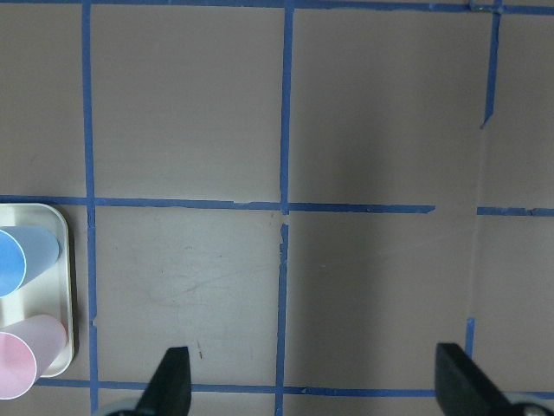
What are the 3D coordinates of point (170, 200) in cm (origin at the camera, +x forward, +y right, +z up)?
(49.5, -13.9, 0.9)

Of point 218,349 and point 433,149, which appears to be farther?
point 218,349

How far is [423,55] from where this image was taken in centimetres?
47.3

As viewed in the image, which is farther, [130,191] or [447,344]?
[130,191]

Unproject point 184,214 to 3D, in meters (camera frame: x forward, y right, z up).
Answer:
(0.498, -0.122, -0.008)

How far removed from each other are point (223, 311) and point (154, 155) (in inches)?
8.34

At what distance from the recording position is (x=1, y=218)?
49.6cm

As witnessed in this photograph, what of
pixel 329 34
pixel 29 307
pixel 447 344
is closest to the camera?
pixel 447 344

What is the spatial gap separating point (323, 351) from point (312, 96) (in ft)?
1.046

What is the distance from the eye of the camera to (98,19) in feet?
1.537

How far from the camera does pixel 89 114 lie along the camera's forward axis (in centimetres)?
48.3

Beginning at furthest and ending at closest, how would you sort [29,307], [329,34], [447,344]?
1. [29,307]
2. [329,34]
3. [447,344]

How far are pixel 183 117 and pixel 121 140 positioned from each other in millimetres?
80

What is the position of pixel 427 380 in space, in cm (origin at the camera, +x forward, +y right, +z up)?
(52.3, 18.5, -22.4)

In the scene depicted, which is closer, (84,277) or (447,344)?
(447,344)

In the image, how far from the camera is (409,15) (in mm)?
467

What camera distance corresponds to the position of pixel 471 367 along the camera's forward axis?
0.388 ft

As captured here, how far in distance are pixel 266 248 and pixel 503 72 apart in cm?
35.2

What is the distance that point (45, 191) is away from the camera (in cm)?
49.5

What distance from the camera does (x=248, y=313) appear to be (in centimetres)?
51.3

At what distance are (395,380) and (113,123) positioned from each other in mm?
478

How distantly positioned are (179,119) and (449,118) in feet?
1.058

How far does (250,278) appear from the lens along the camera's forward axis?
0.508 metres
